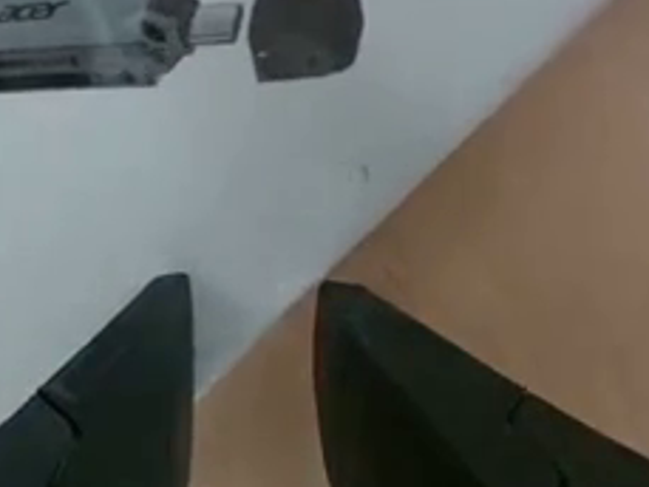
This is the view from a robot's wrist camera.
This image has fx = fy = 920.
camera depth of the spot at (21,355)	10.8 cm
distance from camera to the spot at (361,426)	9.1 cm
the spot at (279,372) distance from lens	12.4 cm
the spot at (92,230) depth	10.6 cm
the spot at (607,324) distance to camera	11.6 cm
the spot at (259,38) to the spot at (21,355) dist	4.7 cm
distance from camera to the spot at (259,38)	10.2 cm
